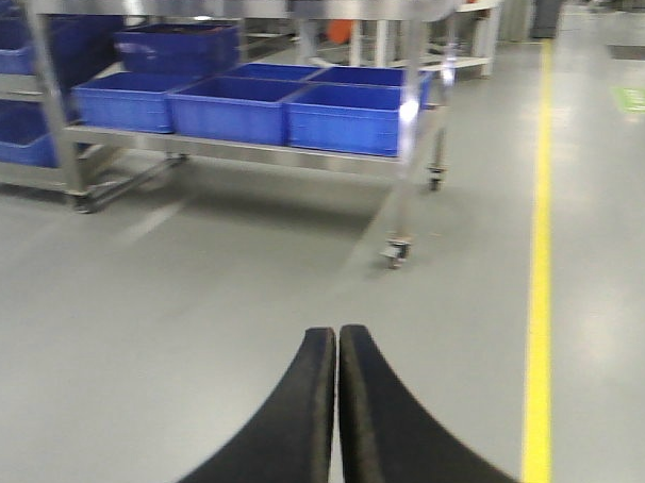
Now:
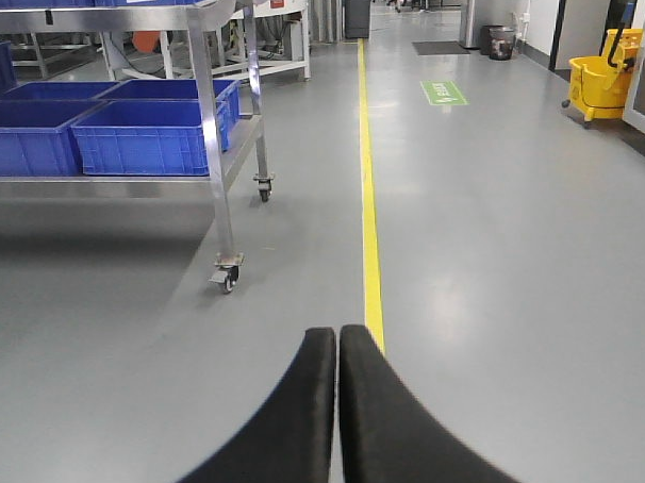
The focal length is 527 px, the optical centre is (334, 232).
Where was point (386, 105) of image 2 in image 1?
[570, 109]
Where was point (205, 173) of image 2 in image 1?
[395, 155]
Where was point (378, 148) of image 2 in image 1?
[557, 151]
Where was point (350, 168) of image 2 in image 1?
[525, 168]
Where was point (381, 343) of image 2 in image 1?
[545, 341]
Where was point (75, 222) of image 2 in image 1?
[267, 188]
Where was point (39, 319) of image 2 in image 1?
[239, 264]
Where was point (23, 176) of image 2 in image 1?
[242, 141]
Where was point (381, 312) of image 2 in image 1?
[549, 311]
